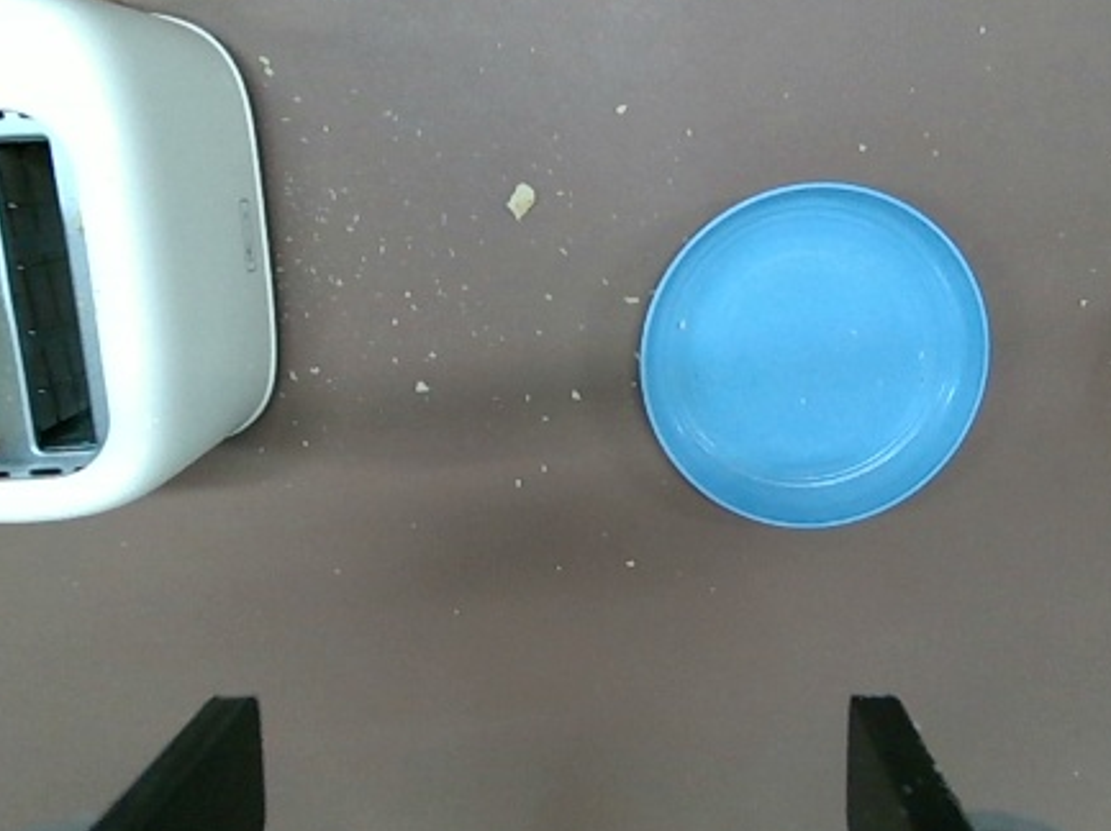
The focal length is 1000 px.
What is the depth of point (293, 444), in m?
0.583
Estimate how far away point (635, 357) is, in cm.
58.2
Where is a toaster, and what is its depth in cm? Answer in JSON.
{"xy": [85, 124], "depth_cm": 39.2}
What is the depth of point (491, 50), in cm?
54.7
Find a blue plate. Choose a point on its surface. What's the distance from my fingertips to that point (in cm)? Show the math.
Where the fingertips would meet: at (559, 718), depth ≈ 16.4 cm
Blue plate: at (814, 337), depth ≈ 58.0 cm
Ahead = object depth − fingertip depth = 58.0 − 16.4 = 41.6 cm
Right of the fingertips ≈ 12.3 cm
Down from the fingertips ≈ -6.5 cm
Straight-line distance = √(ahead² + right² + down²) = √(41.6² + 12.3² + (-6.5)²) = 43.9 cm
